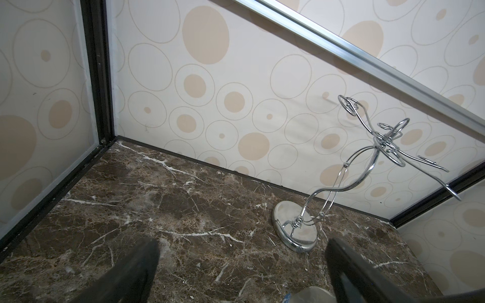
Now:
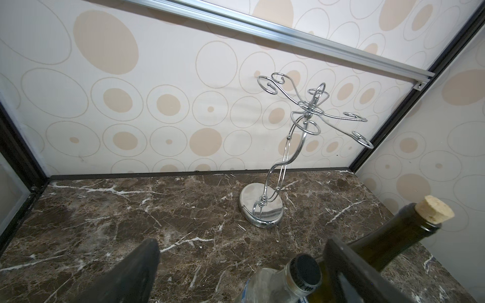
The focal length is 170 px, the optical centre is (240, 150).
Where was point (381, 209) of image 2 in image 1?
[427, 280]
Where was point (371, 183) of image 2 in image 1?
[416, 247]
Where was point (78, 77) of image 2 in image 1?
[173, 58]
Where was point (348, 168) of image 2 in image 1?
[390, 221]
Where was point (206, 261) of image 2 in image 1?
[234, 261]
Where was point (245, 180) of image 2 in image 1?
[280, 195]
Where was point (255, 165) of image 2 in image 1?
[291, 184]
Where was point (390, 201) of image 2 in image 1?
[438, 276]
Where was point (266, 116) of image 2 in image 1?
[320, 139]
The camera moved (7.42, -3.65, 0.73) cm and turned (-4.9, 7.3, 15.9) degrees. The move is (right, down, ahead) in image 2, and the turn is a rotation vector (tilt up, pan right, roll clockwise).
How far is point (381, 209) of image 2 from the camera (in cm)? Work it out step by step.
In image 1: (427, 280)
Lens distortion: small, but non-square pixels can throw off triangulation
Estimated depth ≈ 66.7 cm
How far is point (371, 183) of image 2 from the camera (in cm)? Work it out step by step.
In image 1: (416, 247)
Lens distortion: small, but non-square pixels can throw off triangulation
Estimated depth ≈ 80.8 cm
